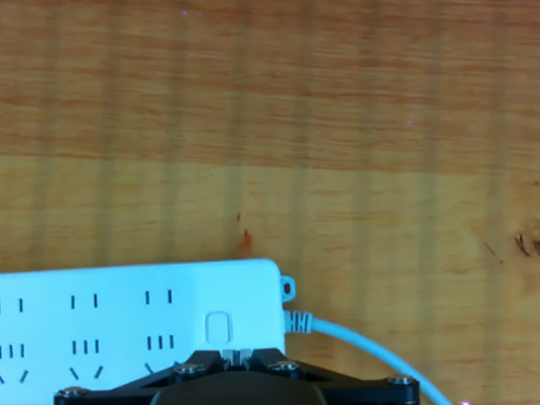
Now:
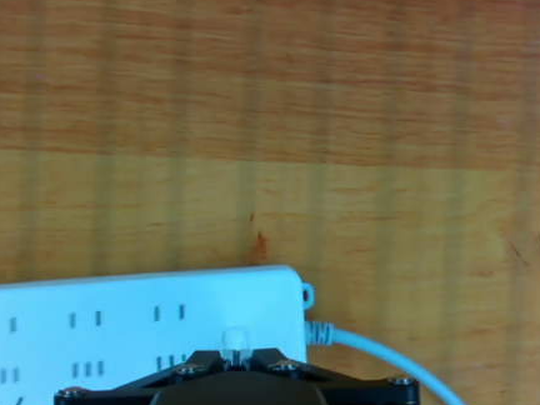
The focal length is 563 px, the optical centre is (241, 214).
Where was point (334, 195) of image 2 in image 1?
[315, 196]
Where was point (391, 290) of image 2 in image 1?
[370, 285]
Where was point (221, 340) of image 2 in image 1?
[205, 324]
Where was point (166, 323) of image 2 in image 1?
[156, 306]
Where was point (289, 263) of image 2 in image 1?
[271, 257]
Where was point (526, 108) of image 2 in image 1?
[496, 116]
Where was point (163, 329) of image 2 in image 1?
[152, 311]
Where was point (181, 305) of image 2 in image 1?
[170, 290]
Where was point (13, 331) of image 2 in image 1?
[20, 311]
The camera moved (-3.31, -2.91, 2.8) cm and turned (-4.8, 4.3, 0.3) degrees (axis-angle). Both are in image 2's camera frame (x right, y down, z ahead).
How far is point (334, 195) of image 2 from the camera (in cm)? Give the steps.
Match in image 1: (315, 196)
Lens distortion: small
Corrected for the turn = (315, 196) rotated by (4.8, -4.3, -0.3) degrees = (272, 149)
Disparity in x = 272 − 334 = -62 px
Pixels from centre = 272 − 241 = 31 px
Depth = (focal length × move right − pixels from centre × move ahead) ÷ disparity = (563 × (-3.31) − 31 × 2.8) ÷ (-62) = (-1863.53 − 86.8) ÷ (-62) = -1950.33 ÷ (-62) = 31.5 cm
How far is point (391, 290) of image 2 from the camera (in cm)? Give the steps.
Match in image 1: (370, 285)
Lens distortion: small
Corrected for the turn = (370, 285) rotated by (4.8, -4.3, -0.3) degrees = (326, 236)
Disparity in x = 326 − 391 = -65 px
Pixels from centre = 326 − 241 = 85 px
Depth = (focal length × move right − pixels from centre × move ahead) ÷ disparity = (563 × (-3.31) − 85 × 2.8) ÷ (-65) = (-1863.53 − 238) ÷ (-65) = -2101.53 ÷ (-65) = 32.3 cm
